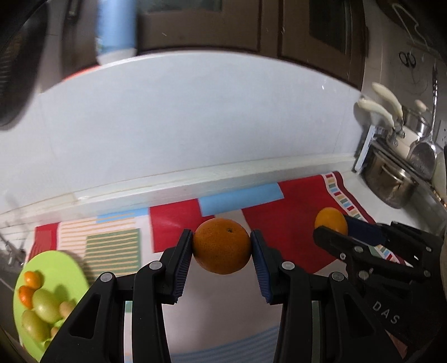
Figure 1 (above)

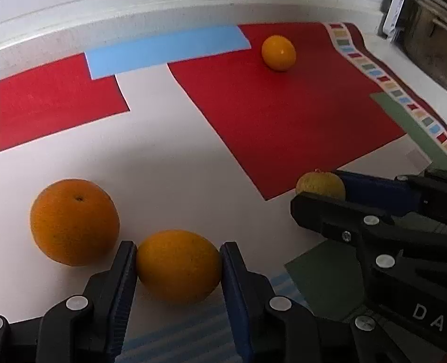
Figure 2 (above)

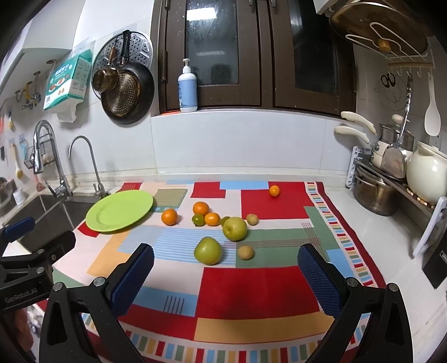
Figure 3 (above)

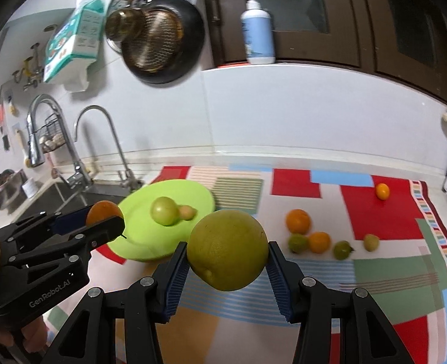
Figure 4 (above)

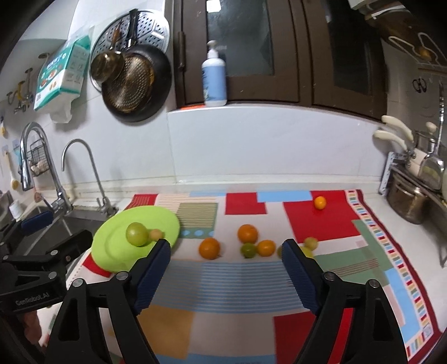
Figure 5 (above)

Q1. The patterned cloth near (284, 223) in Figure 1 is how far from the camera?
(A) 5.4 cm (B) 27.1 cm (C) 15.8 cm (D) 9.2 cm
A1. B

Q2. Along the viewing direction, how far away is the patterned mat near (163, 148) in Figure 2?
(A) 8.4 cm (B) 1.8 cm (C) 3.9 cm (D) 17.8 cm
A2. D

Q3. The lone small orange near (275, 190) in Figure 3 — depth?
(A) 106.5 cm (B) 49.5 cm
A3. B

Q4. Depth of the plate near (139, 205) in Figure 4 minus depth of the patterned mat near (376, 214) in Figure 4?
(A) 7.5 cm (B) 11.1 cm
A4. B

